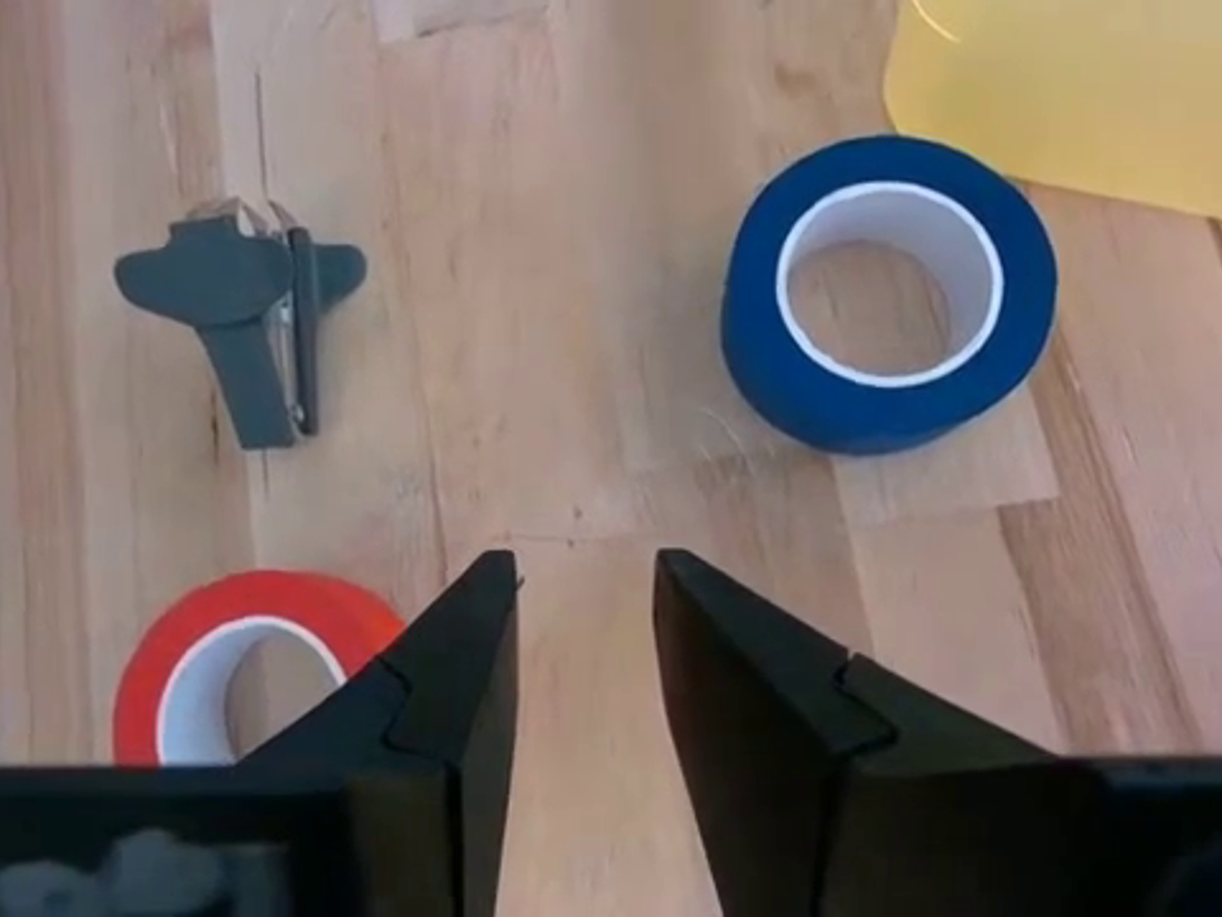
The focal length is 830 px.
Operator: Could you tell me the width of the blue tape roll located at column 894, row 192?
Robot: 6.1 centimeters wide.
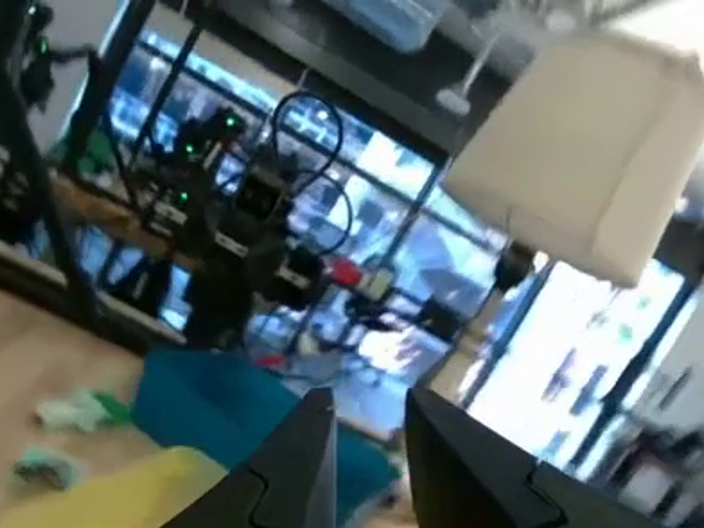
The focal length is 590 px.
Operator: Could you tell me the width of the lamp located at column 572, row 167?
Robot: 20.0 centimeters wide.
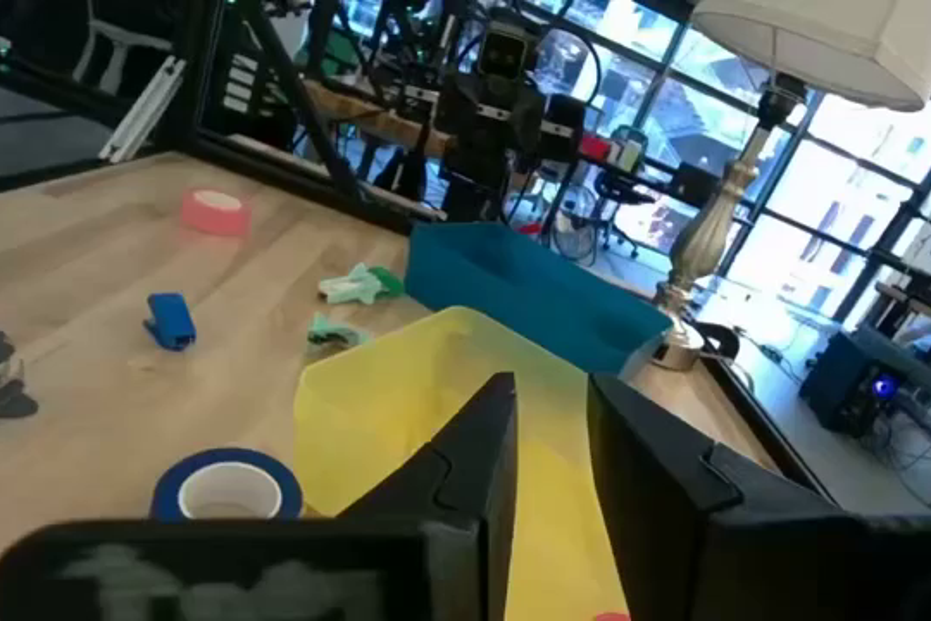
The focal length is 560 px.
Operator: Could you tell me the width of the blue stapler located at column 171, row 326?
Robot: 2.9 centimeters wide.
